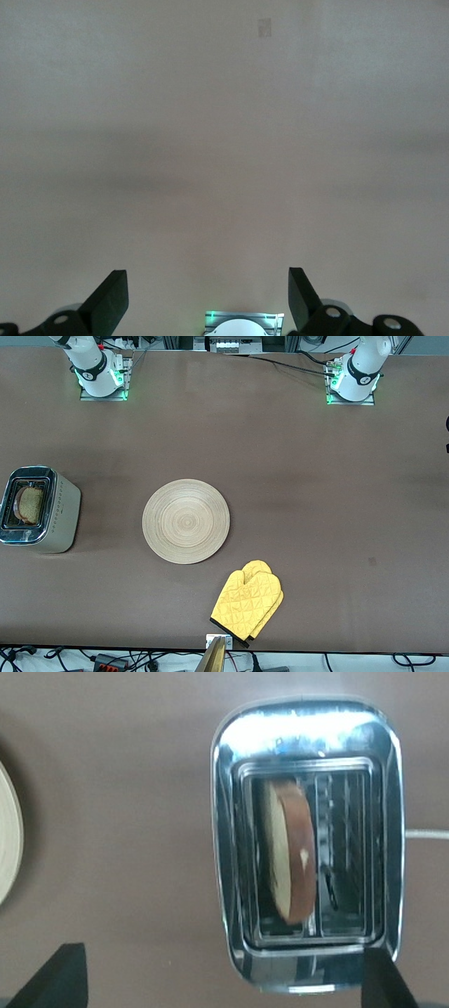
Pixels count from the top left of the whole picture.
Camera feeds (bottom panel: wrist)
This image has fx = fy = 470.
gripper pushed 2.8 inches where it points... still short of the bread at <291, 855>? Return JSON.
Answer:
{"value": true}
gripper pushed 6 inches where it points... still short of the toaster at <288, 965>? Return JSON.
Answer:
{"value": true}
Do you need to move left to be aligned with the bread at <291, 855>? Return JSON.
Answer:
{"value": false}
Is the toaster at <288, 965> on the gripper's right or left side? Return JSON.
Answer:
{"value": "right"}
